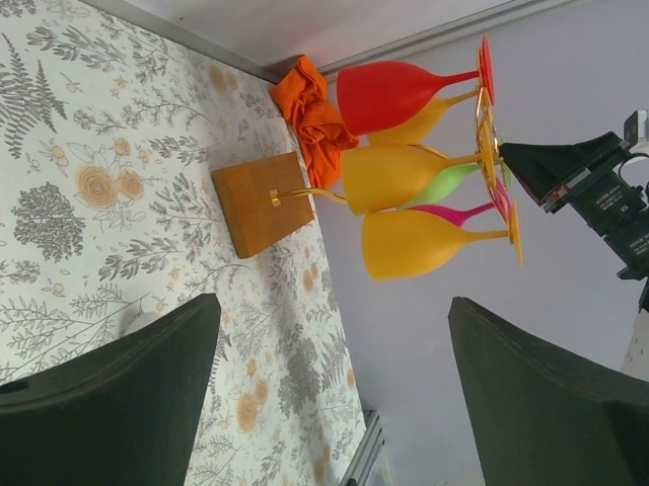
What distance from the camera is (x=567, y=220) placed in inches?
30.80

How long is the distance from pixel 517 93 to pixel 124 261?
718mm

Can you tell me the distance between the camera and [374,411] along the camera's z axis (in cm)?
96.8

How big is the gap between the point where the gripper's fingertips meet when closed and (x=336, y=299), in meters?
0.737

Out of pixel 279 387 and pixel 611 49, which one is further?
pixel 611 49

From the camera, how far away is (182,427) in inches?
4.54

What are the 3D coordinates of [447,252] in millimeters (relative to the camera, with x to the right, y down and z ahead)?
(141, 11, 492)

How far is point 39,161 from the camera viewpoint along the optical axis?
0.355m

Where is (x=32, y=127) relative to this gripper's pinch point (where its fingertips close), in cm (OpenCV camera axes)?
(-23.6, -11.3, 20.6)

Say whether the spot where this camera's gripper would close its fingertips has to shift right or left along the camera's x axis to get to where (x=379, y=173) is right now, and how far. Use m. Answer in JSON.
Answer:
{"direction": "right", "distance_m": 0.063}

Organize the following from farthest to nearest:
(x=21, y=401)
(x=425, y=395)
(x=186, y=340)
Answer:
(x=425, y=395)
(x=186, y=340)
(x=21, y=401)

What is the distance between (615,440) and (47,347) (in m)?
0.372

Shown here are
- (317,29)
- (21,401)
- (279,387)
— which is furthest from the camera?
(317,29)

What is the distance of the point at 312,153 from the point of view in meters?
0.859

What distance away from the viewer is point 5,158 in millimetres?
331

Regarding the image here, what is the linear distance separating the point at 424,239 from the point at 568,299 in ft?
1.586

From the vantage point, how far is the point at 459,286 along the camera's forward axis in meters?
0.868

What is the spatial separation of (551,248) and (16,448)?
2.877 ft

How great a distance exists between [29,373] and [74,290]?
0.233 ft

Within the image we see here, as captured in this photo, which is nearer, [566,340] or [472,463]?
[566,340]

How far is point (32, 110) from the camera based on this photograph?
35.8 centimetres

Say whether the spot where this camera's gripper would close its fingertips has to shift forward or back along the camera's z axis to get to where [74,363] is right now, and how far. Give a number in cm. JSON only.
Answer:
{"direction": "back", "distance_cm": 6.0}

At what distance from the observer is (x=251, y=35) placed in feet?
2.168

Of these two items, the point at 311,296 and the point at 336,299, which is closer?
the point at 311,296

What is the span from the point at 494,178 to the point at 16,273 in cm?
44.8

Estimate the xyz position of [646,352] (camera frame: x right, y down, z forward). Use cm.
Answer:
(36.5, 12.4, 47.2)

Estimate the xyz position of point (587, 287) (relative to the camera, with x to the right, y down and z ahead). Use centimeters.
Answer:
(49.3, 8.2, 78.8)
